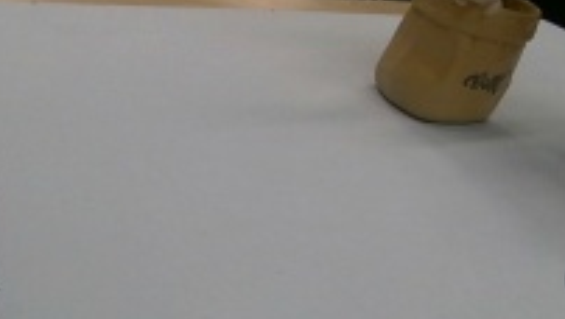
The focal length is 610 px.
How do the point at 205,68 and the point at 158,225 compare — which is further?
the point at 205,68

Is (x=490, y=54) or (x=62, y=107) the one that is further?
(x=490, y=54)

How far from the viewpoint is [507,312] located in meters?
0.252

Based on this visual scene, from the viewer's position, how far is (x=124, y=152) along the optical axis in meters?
0.274

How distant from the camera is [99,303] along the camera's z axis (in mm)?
194

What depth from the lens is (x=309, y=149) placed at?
0.325 m

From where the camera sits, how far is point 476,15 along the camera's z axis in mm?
364

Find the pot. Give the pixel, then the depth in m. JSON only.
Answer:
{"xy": [454, 51], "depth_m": 0.373}

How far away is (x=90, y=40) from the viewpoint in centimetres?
36.8

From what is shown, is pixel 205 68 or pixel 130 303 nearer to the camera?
pixel 130 303

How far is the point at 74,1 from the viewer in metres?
0.475

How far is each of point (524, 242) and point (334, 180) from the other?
9.5cm

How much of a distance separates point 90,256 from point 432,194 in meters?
0.181

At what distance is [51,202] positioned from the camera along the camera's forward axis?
229mm

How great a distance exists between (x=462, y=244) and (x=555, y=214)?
8.2 centimetres

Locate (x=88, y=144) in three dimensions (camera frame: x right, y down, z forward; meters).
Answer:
(-0.090, -0.007, 0.271)

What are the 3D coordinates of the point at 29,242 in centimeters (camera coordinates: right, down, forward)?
(-9.0, 3.0, 20.8)

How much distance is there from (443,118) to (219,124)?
15.2cm
